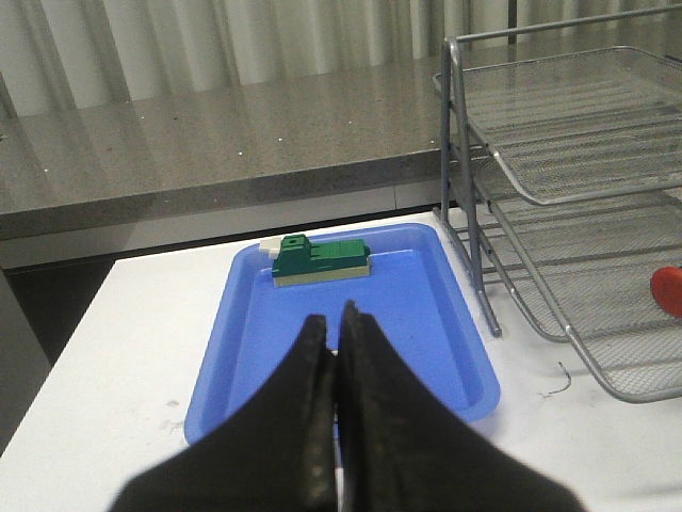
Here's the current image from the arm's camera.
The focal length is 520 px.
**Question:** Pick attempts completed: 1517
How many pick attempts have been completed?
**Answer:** 1517 pick attempts

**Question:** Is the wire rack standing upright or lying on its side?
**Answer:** Standing upright

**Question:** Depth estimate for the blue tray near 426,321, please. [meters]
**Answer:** 0.543

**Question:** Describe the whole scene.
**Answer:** A blue tray with a green and cream object near its far edge sits on a white surface, and the dark jaws of a gripper reach in from the bottom. To the right is a grey metal wire rack with two levels and a red item on the lower one. Behind them is a speckled brown slab with pale vertical panels or curtains beyond it.

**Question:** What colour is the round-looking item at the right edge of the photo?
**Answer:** Red

